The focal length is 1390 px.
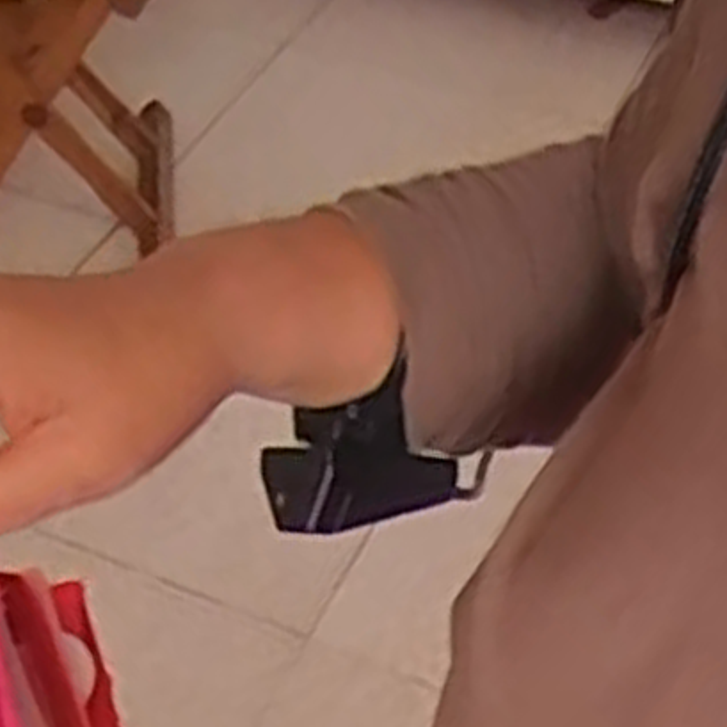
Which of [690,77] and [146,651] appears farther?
[146,651]

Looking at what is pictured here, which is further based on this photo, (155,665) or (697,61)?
(155,665)

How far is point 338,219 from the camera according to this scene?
442 mm

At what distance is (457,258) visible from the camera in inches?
17.48

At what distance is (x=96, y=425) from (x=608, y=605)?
0.15m

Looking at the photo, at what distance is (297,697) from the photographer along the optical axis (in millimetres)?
1044

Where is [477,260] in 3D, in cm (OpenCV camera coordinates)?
(3.5, -3.2, 44.7)

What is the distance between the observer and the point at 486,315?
1.473 feet

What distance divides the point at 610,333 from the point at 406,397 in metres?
0.07

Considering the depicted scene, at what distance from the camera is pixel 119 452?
0.37 m

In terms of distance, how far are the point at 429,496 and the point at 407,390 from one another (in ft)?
0.19

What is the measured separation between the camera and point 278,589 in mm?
1093

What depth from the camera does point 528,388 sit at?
467mm

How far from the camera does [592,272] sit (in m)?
0.47

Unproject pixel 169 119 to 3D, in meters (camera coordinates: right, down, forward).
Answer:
(-0.220, -0.274, 1.595)

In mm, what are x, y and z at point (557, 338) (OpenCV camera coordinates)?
(63, -8, 465)

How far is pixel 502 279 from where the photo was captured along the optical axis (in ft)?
1.48

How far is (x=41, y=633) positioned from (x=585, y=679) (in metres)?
0.22

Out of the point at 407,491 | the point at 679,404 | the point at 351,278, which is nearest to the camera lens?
the point at 679,404

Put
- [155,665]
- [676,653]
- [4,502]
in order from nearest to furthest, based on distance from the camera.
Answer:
[676,653], [4,502], [155,665]

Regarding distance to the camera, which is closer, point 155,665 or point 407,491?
point 407,491

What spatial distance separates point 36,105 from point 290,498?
3.271 feet

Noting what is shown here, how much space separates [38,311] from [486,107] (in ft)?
5.48
